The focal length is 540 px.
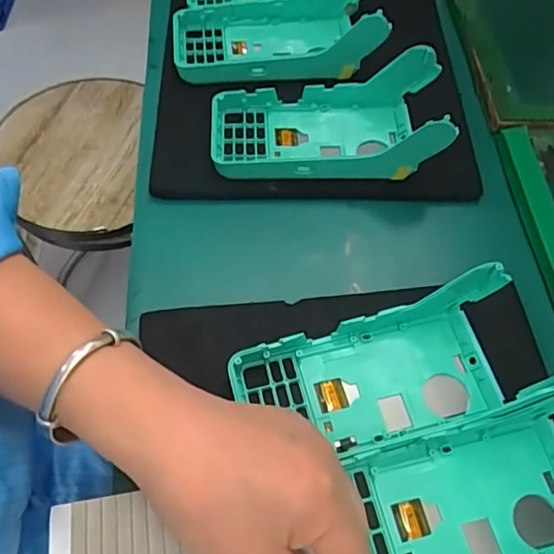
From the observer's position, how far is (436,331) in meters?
0.343

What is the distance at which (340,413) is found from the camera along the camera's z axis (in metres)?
0.317

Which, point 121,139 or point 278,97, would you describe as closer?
point 278,97

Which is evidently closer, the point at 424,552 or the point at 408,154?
the point at 424,552

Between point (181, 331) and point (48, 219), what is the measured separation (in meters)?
0.420

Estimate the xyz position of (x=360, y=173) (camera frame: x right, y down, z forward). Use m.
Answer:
(0.062, -0.077, 0.399)

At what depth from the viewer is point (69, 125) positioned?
777mm

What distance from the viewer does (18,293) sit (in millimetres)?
254

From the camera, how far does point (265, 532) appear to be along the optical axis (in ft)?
0.714

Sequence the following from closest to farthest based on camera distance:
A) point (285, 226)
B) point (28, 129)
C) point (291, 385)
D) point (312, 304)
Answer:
point (291, 385) < point (312, 304) < point (285, 226) < point (28, 129)

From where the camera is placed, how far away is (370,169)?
0.396 m

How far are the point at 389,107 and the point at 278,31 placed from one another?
131 millimetres

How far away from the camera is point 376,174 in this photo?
40.2cm

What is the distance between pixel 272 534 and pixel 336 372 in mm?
126

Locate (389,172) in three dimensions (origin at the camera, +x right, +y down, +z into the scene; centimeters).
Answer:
(8.3, -7.8, 40.0)

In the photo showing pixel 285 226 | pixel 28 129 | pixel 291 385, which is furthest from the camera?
pixel 28 129

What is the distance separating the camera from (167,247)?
0.409m

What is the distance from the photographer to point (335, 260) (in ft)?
1.372

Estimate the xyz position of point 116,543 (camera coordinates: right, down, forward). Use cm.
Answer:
(-8.2, 13.6, 27.6)

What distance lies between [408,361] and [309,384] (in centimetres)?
6.3

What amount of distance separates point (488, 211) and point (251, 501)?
0.293 meters

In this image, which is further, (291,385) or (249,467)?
(291,385)
